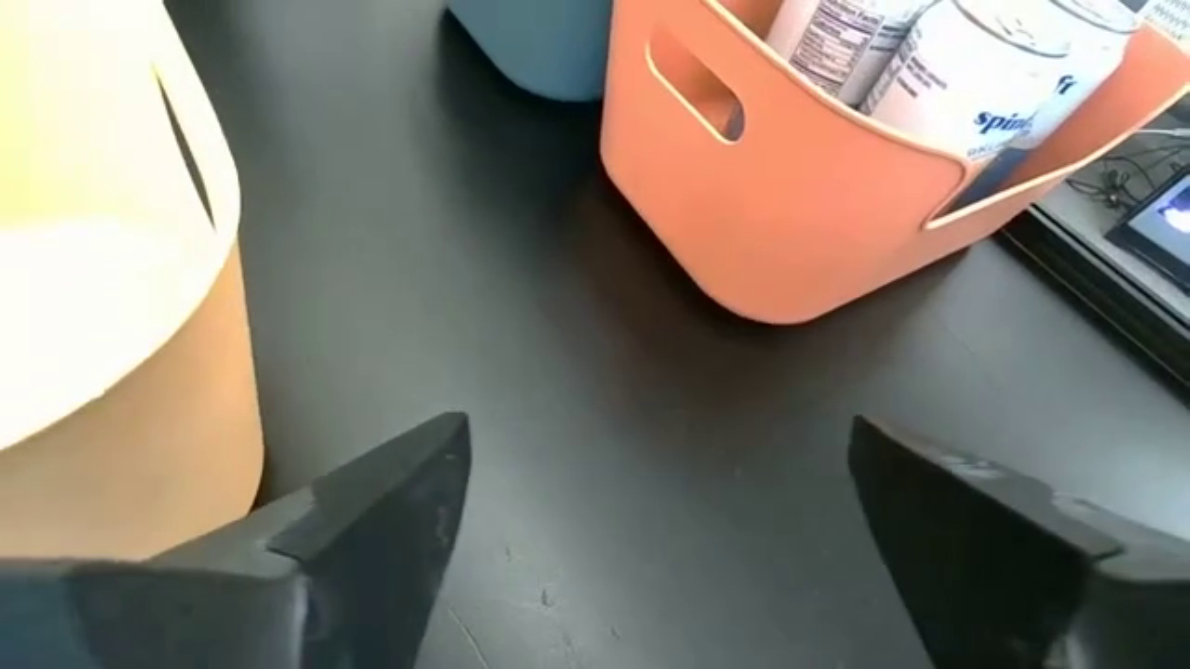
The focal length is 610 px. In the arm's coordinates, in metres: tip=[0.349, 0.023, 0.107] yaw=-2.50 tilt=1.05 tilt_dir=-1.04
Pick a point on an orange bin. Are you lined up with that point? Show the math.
Orange bin: pixel (794, 216)
Where the gripper would land if lowered straight down: (567, 611)
Offset right in the image: about 0.068 m
Offset up in the image: about 0.123 m
Image right, in the arm's axes = (cos(yaw), sin(yaw)) = (cos(-2.50), sin(-2.50)) = (-0.801, -0.598)
Image up, in the arm's axes = (-sin(yaw), cos(yaw)) = (0.598, -0.801)
Move = offset right * image right + offset up * image up = 0.068 * (-0.801, -0.598) + 0.123 * (0.598, -0.801) = (0.019, -0.139) m
Goal = tip + move = (0.349, 0.023) + (0.019, -0.139) = (0.368, -0.116) m
Distance to move = sqrt(0.019^2 + (-0.139)^2) = 0.140 m
Lined up (within 0.02 m)? 0.140 >= 0.02, so no
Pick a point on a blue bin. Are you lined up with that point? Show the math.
Blue bin: pixel (540, 36)
Where the gripper would land if lowered straight down: (567, 611)
Offset right in the image: about -0.035 m
Offset up in the image: about 0.264 m
Image right, in the arm's axes = (cos(yaw), sin(yaw)) = (cos(-2.50), sin(-2.50)) = (-0.801, -0.598)
Image up, in the arm's axes = (-sin(yaw), cos(yaw)) = (0.598, -0.801)
Move = offset right * image right + offset up * image up = -0.035 * (-0.801, -0.598) + 0.264 * (0.598, -0.801) = (0.186, -0.191) m
Goal = tip + move = (0.349, 0.023) + (0.186, -0.191) = (0.535, -0.168) m
Distance to move = sqrt(0.186^2 + (-0.191)^2) = 0.267 m
Lined up (within 0.02 m)? 0.267 >= 0.02, so no
